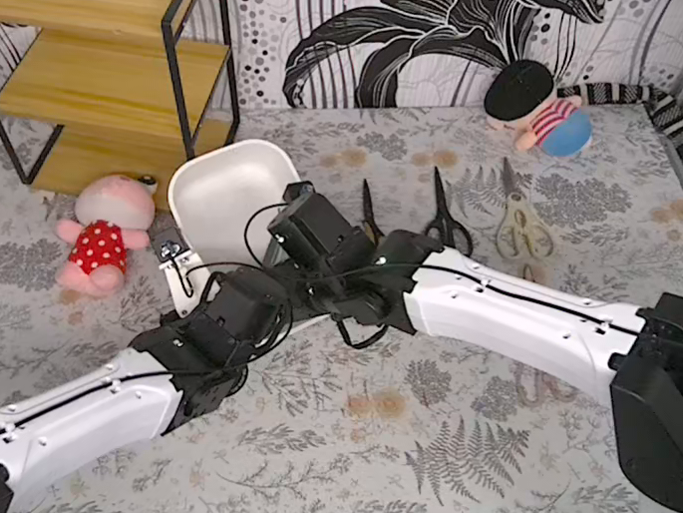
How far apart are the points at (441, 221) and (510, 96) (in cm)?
24.2
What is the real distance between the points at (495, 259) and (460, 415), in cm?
24.3
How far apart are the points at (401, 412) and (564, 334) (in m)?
0.433
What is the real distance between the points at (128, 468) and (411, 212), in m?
0.536
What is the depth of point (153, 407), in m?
0.580
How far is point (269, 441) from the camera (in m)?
0.886
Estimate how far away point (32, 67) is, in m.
1.067
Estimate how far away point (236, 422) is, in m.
0.899
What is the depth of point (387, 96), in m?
1.256
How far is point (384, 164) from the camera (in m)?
1.170
